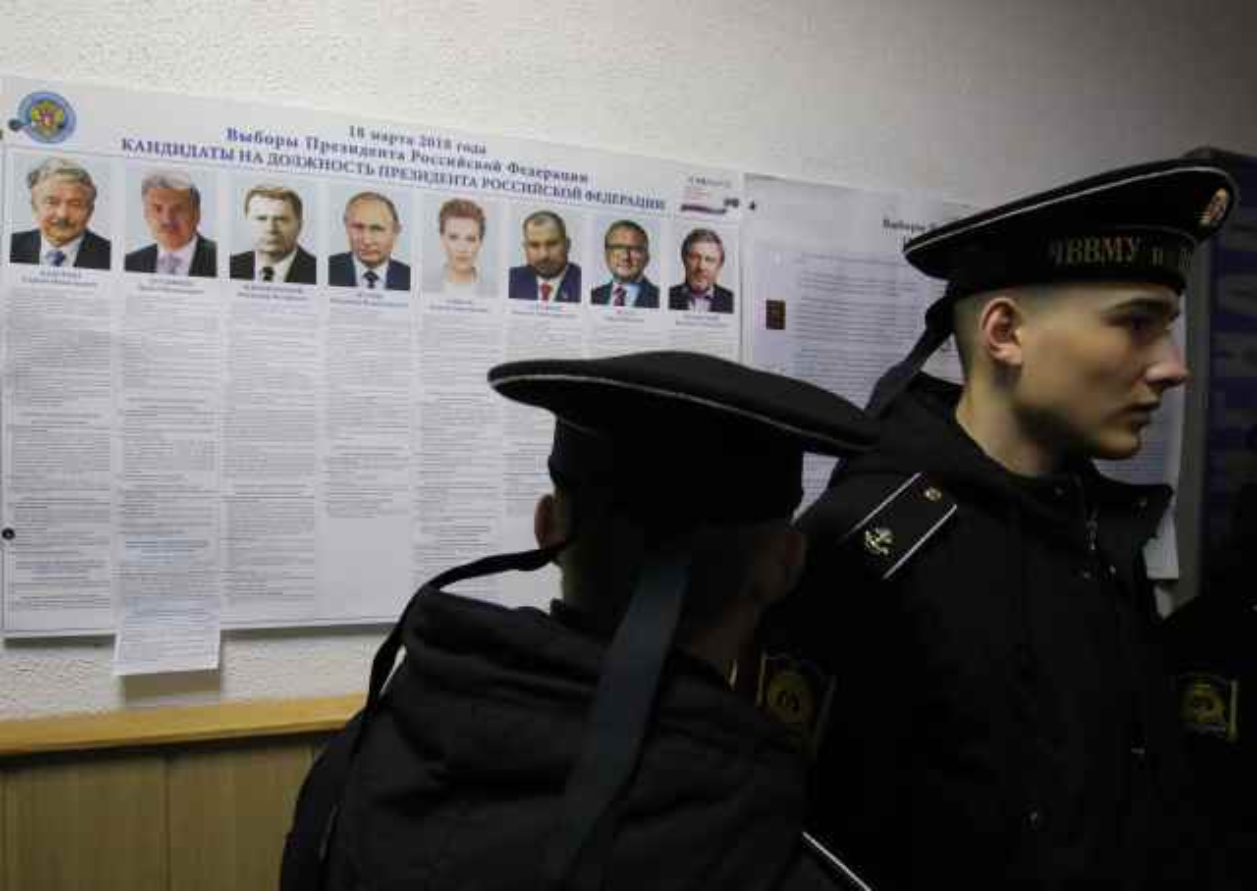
What's the range from the camera to the shoulder patch located at (884, 519)? Tell me briefly.
Roughly 85.8 cm.

What's the range from the camera to the portrait of woman candidate located at (460, 252)? Tell me briefly.
Roughly 104.6 cm.

What's the range from the camera to the surface at (181, 126)? Tell me briefly.
Roughly 95.2 cm.

What's the range from the camera to the surface at (163, 734)? Tell me briefly.
Roughly 93.1 cm.

What's the range from the camera to the black naval cap located at (686, 430)? Tell me briefly.
Roughly 62.1 cm.

What's the range from the camera to the surface at (550, 338)? Tell me briefly.
Roughly 108.2 cm.

Calculate the distance from the black naval cap located at (686, 430) to the portrait of woman candidate located at (460, 252). Tell me briefly.
roughly 51.9 cm

